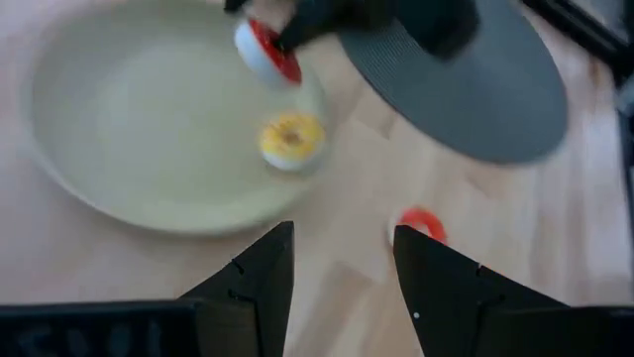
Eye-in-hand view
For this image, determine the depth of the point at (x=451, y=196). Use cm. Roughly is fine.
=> 30 centimetres
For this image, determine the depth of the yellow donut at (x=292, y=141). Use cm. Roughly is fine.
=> 24 centimetres
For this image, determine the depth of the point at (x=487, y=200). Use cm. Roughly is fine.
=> 31 centimetres
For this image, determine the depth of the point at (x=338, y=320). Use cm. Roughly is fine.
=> 22 centimetres
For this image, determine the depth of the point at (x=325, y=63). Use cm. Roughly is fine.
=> 31 centimetres
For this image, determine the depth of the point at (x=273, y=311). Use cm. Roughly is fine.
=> 8 centimetres
